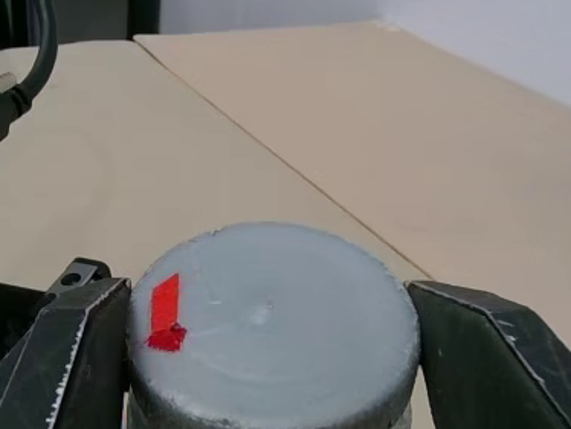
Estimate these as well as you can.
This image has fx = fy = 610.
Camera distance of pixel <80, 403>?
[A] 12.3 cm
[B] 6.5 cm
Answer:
[B]
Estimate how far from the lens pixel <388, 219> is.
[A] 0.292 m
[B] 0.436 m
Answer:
[B]
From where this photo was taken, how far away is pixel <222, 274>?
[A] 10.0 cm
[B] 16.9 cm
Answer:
[A]
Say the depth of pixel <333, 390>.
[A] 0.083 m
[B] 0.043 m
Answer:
[A]
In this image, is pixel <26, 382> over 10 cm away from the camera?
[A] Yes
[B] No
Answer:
[B]
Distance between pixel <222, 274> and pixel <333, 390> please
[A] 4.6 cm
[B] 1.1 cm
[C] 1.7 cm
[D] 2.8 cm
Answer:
[D]
